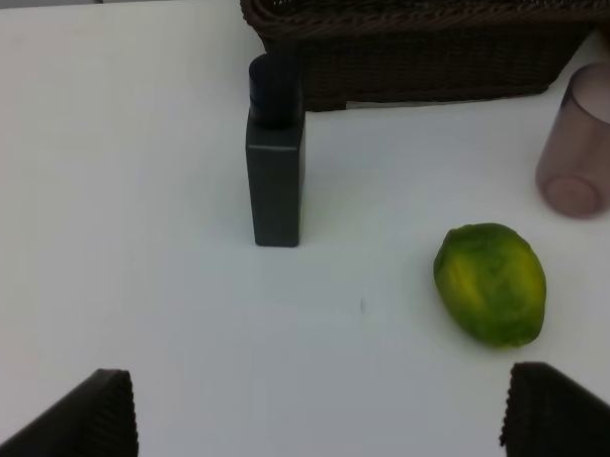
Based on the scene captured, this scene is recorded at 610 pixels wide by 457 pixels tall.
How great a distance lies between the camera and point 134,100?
1.846 ft

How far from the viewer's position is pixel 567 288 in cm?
43.4

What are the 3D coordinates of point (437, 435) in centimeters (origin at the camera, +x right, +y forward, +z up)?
(7.8, 36.8, -12.3)

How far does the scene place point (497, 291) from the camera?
1.244 feet

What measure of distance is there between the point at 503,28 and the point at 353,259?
8.26 inches

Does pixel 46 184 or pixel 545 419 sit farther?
pixel 46 184

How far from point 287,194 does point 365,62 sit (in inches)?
6.31

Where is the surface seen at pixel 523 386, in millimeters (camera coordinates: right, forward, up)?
(38, 108, -27)

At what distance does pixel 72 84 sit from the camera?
57.8cm

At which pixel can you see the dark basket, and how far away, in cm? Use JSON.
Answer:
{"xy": [419, 41], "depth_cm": 48.2}

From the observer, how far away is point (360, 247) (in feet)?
1.501

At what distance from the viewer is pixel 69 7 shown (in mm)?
658

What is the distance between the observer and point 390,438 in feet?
1.205

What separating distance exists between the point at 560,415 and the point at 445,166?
42.5 cm

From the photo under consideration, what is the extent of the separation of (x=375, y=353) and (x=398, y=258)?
0.080 m

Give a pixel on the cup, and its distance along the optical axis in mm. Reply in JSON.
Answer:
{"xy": [580, 153], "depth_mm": 427}

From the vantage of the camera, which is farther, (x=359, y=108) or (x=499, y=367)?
(x=359, y=108)

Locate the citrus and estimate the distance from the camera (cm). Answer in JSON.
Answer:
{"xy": [490, 284], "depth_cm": 38.1}

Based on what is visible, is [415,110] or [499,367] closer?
[499,367]

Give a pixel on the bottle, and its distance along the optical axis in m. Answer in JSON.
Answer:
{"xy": [276, 163], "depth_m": 0.372}

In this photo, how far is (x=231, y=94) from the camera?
0.568m
